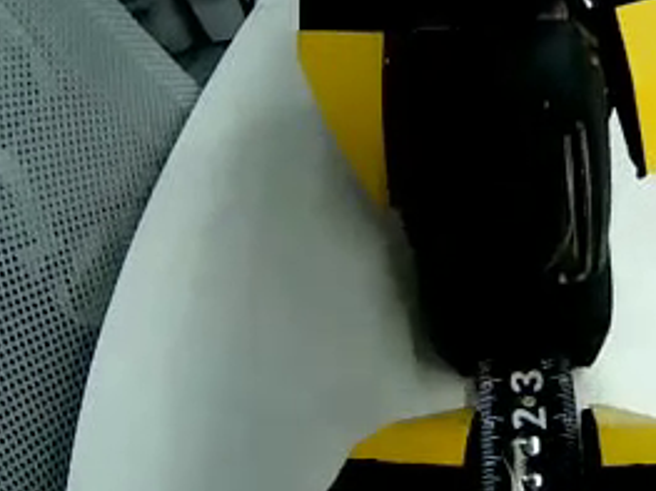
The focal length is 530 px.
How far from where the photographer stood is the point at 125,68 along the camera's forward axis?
0.24 m

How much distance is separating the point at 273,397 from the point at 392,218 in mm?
72

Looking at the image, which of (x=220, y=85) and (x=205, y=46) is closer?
(x=220, y=85)

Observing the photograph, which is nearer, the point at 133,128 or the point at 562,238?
the point at 562,238

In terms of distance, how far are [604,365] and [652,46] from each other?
0.09 metres

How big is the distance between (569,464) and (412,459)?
45 mm

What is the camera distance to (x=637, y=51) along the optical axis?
0.308 ft

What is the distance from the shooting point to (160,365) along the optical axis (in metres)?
0.18

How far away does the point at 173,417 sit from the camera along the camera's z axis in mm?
167

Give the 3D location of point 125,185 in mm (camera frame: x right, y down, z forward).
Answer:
(-99, -24, 240)

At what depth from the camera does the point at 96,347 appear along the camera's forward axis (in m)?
0.20

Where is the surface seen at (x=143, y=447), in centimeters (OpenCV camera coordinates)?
(-6.8, 6.8, 16.5)

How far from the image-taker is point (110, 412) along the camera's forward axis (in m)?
0.18

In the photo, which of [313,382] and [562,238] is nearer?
[562,238]

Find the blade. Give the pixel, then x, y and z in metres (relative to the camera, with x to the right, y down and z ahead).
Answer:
(527,464), at (0.041, 0.052, 0.108)

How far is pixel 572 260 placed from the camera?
9.6 cm

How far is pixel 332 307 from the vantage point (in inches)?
6.64

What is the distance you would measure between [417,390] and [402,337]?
17 mm
